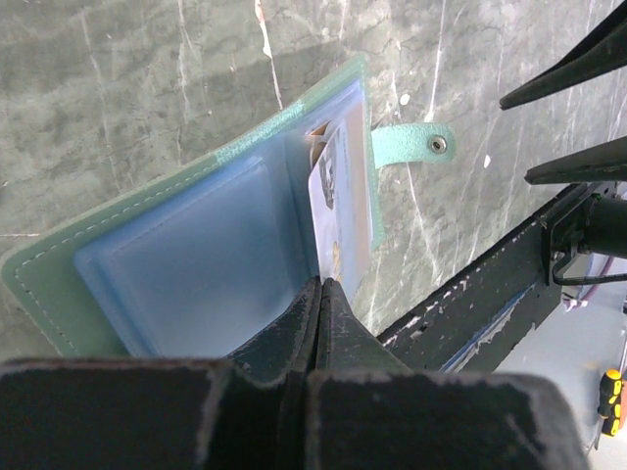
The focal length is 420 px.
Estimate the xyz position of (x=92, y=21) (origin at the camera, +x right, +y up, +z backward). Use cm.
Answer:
(-6.9, 6.8, -13.8)

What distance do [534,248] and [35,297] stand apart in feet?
1.291

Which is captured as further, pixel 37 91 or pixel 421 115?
pixel 421 115

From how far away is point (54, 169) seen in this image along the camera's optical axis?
13.9 centimetres

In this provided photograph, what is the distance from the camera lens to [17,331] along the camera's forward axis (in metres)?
0.141

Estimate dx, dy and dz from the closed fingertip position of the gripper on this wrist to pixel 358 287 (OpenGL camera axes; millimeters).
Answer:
(21, -11, -91)

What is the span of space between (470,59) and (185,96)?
0.196 m

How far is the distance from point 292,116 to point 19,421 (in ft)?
0.525

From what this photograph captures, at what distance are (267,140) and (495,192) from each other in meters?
0.221

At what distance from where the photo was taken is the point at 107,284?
14.3cm

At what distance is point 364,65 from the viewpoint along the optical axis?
212 mm

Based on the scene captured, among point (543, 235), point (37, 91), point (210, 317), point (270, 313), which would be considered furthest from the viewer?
point (543, 235)

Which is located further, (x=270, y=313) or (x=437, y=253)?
(x=437, y=253)

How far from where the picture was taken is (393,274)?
26.0 cm

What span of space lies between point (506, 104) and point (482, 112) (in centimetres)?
11.7

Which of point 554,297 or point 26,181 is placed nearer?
point 26,181

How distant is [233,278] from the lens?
0.576 ft

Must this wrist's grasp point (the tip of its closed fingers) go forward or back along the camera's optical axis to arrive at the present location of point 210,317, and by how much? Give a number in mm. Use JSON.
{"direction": "forward", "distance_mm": 23}

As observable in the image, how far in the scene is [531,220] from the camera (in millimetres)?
383

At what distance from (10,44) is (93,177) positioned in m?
0.043

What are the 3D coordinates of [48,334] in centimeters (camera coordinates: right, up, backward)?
(-8.3, -3.1, -13.8)

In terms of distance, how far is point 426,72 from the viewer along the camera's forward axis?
0.245 metres

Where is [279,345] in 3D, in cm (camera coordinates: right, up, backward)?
(-0.7, -2.3, -8.7)

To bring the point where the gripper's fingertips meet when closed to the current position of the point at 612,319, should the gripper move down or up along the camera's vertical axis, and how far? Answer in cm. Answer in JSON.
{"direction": "down", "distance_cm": 12.0}

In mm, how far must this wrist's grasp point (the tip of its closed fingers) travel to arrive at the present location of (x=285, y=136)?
67

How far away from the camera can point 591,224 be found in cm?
42.7

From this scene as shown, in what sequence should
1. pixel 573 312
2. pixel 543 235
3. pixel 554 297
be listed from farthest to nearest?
pixel 573 312 > pixel 554 297 > pixel 543 235
